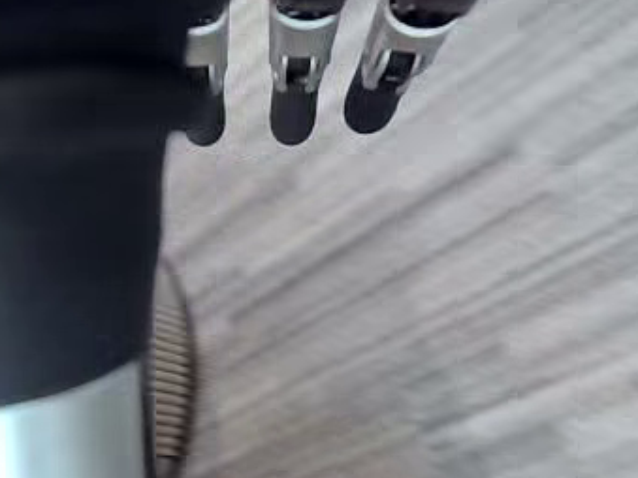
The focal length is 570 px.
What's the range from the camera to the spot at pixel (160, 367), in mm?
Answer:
That's 781 millimetres.
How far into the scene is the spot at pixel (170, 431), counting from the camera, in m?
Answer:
Estimated at 0.773 metres.
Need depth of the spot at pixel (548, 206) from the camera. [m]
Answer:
I'd say 0.684 metres.
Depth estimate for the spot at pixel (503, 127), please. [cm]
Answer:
Around 74.6 centimetres.
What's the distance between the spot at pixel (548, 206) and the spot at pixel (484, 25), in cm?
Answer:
Roughly 27.4 centimetres.
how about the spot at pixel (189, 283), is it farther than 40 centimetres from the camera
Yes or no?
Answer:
yes
